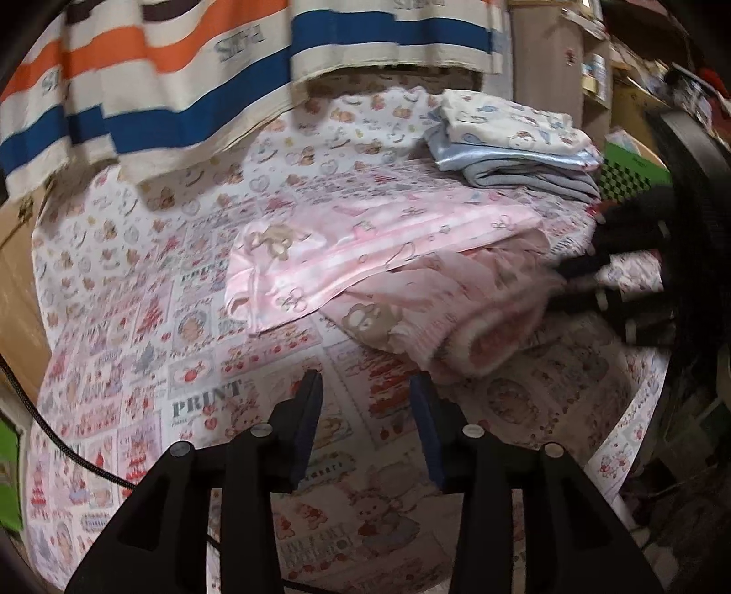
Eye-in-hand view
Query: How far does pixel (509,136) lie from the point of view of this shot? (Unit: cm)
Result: Around 32.1 cm.
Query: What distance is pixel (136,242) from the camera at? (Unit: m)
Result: Estimated at 0.370 m.
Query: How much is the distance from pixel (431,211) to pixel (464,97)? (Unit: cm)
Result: Around 31.9 cm.
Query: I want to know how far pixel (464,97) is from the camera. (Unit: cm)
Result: Estimated at 35.0 cm.
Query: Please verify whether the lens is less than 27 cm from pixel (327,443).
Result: Yes.
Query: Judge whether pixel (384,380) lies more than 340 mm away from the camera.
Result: No.
